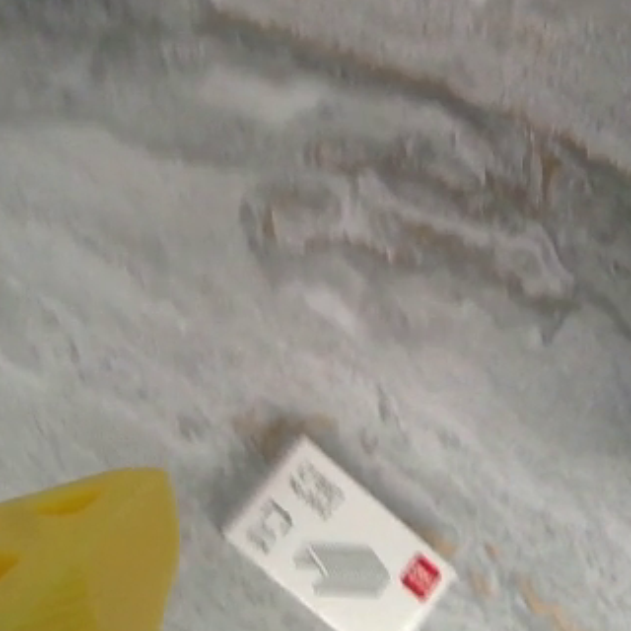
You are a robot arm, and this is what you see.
The real-world width of the small white tag is close to 1 in.
The small white tag is at a depth of 8 in.
The longest measurement of the small white tag is around 2 in.
